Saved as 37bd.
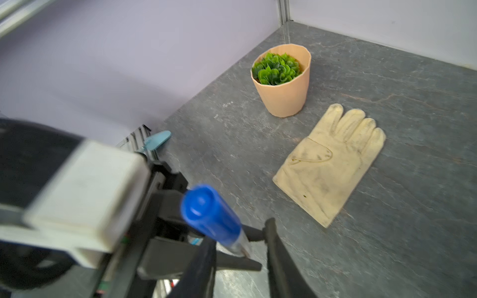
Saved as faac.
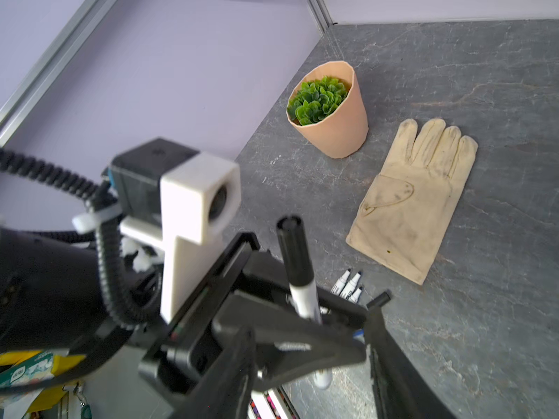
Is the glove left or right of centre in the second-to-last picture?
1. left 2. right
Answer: 2
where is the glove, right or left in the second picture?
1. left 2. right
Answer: 2
